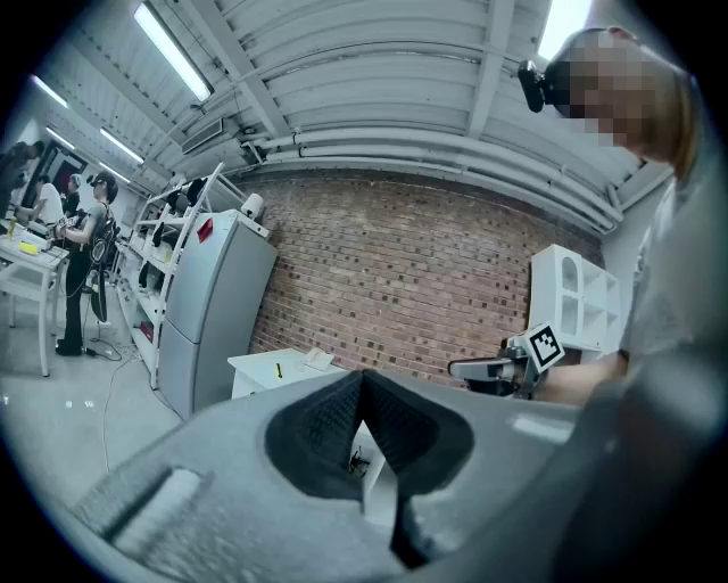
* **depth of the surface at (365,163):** 152 centimeters
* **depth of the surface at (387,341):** 120 centimeters
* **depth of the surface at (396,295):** 125 centimeters
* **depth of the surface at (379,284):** 129 centimeters
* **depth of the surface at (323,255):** 141 centimeters
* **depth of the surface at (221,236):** 87 centimeters
